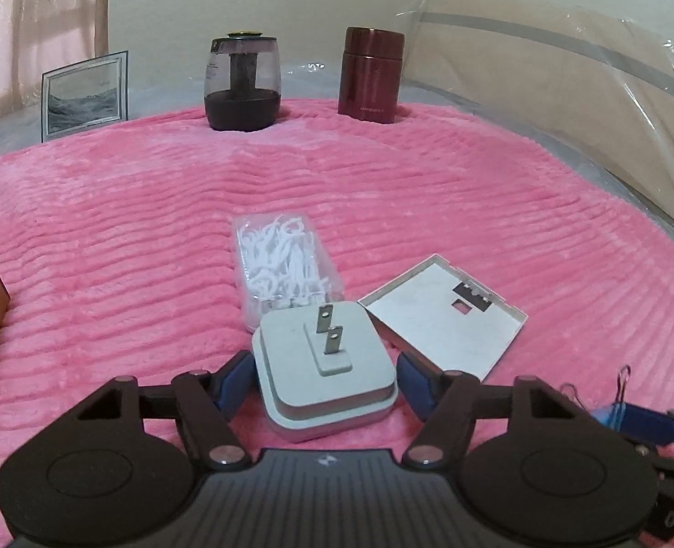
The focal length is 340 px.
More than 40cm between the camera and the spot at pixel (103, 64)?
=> yes
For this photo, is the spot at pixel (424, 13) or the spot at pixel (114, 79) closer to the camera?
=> the spot at pixel (114, 79)
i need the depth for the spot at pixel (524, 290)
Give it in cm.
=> 24.3cm
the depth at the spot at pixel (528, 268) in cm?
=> 26.9cm
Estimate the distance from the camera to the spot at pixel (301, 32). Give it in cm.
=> 105.2cm
